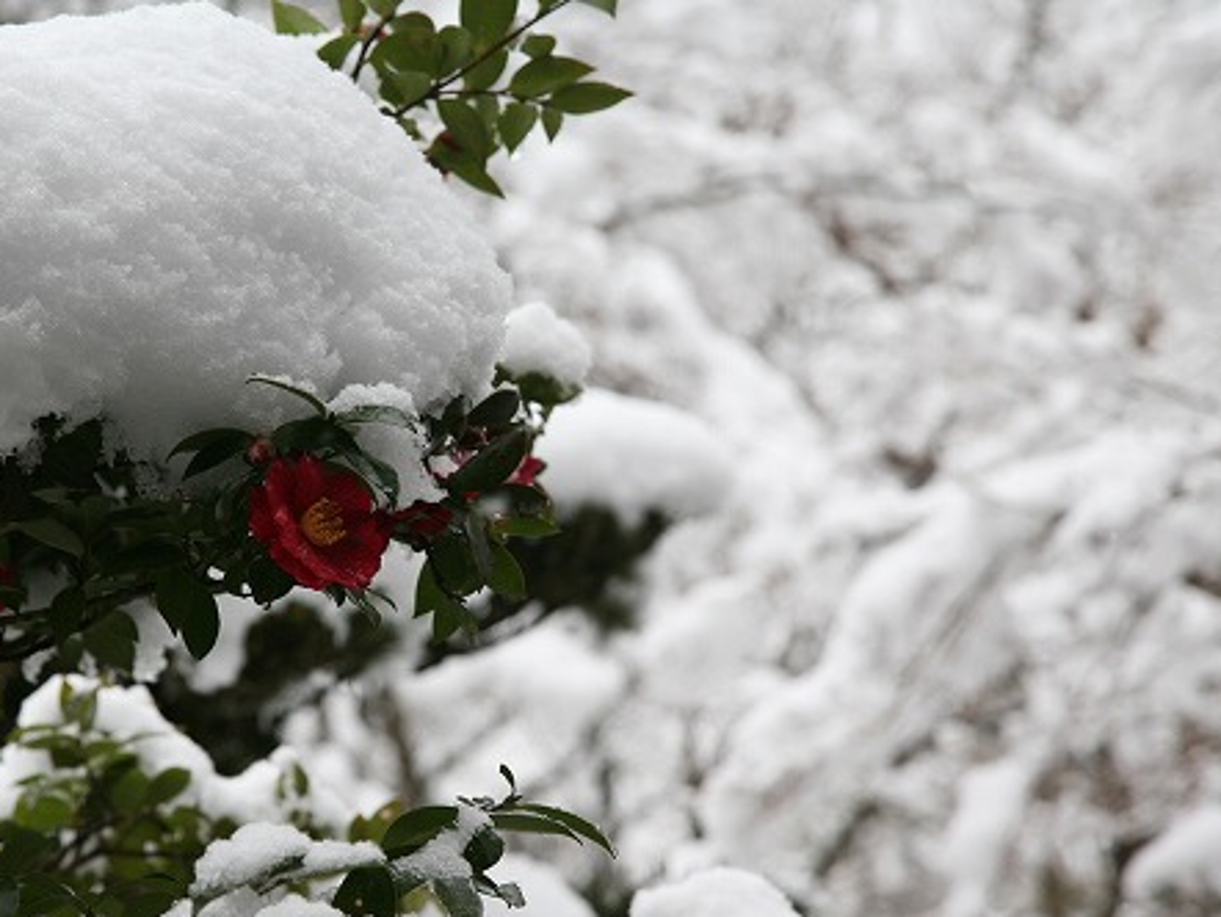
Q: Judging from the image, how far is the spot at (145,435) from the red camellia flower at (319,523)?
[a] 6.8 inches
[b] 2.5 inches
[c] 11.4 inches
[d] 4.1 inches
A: [d]
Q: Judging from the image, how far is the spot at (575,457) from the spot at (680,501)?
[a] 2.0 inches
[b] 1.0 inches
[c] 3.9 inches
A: [c]
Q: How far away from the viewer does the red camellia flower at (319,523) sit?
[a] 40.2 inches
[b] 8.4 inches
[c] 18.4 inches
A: [a]
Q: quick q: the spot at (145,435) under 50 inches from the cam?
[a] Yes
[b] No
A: [a]
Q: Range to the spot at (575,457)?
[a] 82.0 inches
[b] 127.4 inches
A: [a]
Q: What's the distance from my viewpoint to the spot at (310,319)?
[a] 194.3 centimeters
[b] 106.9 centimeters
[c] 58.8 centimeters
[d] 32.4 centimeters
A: [b]
